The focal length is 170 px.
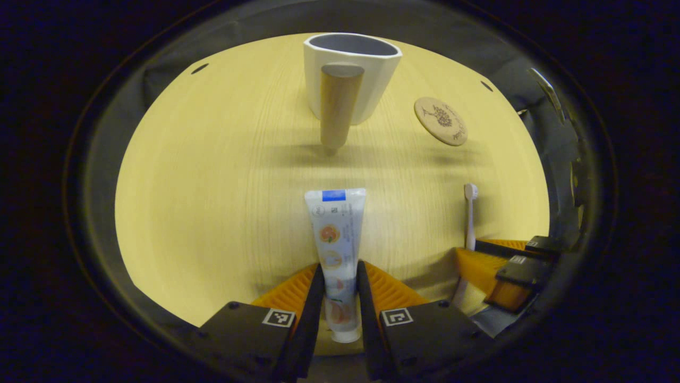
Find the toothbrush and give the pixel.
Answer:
[469,215]

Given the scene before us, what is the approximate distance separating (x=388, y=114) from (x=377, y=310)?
21.8cm

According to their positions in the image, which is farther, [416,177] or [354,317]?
[416,177]

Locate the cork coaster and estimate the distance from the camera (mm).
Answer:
[440,121], 188 mm

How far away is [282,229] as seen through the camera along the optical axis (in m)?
0.145

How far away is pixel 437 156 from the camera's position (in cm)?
17.8

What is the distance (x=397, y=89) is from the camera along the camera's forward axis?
7.55 inches

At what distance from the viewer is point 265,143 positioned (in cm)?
15.7

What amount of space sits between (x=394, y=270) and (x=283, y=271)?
0.351 feet

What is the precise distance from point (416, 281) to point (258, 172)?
0.682 feet

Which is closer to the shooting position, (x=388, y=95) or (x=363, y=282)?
(x=363, y=282)

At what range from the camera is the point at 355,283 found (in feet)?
0.412

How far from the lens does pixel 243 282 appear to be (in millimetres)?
130

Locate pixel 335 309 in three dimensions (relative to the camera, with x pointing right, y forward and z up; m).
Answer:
(-0.004, 0.116, -0.112)

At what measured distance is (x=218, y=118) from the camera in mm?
156

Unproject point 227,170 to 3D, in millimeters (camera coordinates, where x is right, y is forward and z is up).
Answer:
(-118, 147, 30)

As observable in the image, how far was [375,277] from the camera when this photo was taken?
0.116 meters

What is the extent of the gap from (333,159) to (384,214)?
0.077m

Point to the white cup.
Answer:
(351, 75)
